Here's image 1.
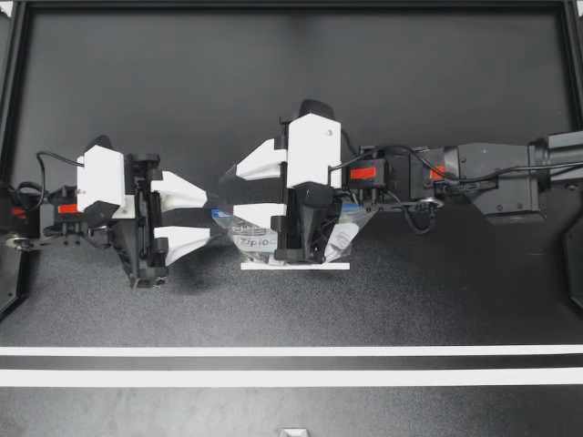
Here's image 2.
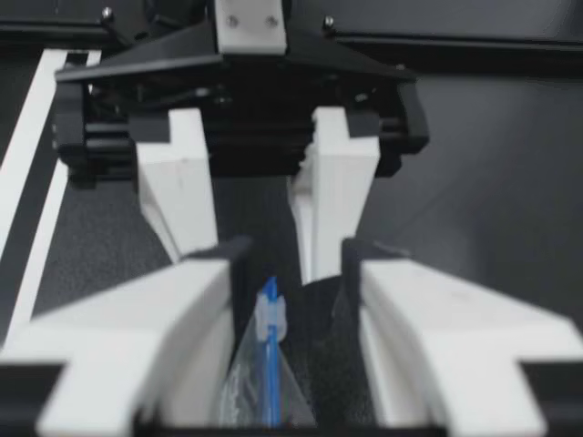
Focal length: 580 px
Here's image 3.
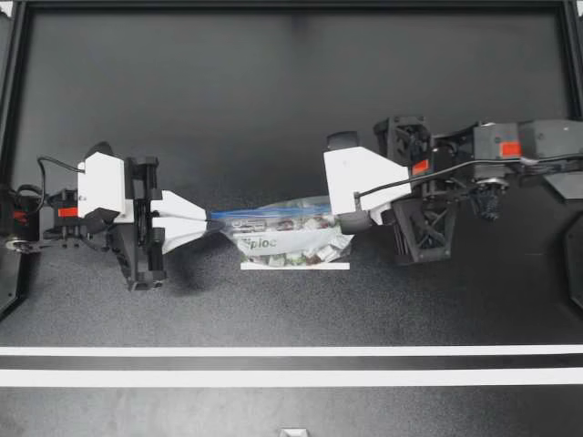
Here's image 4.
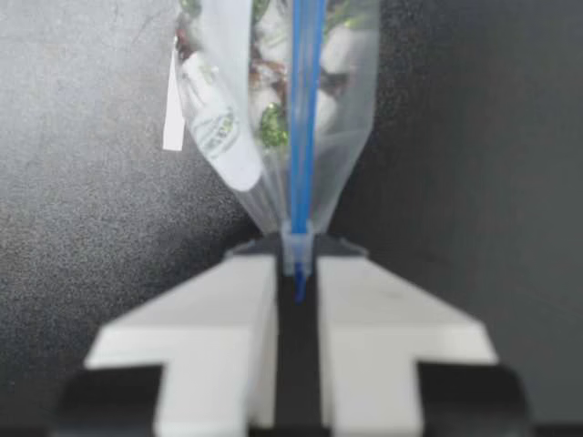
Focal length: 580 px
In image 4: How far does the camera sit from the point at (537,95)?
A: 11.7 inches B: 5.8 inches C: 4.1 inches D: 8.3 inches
A
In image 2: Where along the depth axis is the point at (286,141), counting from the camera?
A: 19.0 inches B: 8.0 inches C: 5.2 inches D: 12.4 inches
B
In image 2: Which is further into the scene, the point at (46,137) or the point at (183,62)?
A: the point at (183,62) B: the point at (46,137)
B
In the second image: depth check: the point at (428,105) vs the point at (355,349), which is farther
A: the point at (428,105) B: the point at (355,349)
A
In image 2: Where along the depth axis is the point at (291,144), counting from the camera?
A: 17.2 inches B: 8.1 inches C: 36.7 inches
B
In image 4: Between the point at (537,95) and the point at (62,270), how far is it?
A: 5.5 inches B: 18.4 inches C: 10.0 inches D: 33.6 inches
C
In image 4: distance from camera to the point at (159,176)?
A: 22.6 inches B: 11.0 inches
B
